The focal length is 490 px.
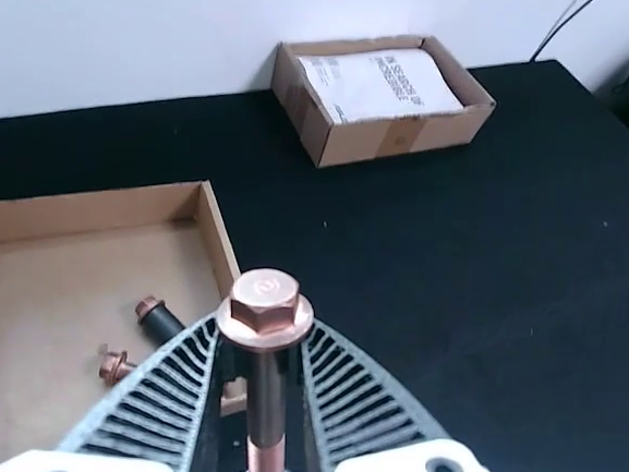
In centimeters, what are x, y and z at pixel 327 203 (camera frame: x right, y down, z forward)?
(1.1, -2.7, 40.5)

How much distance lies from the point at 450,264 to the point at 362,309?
96mm

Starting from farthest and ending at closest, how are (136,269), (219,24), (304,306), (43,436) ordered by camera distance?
(219,24) → (136,269) → (43,436) → (304,306)

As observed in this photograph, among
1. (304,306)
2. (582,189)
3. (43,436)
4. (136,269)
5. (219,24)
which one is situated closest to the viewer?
(304,306)

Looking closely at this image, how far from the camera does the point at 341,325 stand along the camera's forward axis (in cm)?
34.4

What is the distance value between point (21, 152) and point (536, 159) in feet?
1.557

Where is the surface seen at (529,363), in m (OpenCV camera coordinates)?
(0.159, 0.094, 0.372)

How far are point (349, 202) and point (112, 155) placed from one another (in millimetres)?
190

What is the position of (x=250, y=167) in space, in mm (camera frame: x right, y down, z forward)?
(-53, -57, 406)

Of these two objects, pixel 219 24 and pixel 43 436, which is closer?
pixel 43 436

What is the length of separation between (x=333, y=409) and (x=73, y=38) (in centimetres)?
36.0

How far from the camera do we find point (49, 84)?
0.371 meters

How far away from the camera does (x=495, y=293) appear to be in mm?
401

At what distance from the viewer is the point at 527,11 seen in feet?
1.827

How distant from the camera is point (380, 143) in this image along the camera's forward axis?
44.1 cm

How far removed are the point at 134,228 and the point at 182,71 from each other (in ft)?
0.533

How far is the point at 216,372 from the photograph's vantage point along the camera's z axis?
4.22 inches

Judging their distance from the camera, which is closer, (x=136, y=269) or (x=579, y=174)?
(x=136, y=269)

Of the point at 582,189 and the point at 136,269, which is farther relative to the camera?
the point at 582,189

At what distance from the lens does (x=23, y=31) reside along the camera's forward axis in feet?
1.086

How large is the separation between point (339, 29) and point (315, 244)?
0.702 ft

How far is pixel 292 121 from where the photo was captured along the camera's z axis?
445 mm

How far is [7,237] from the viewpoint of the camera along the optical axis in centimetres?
30.0
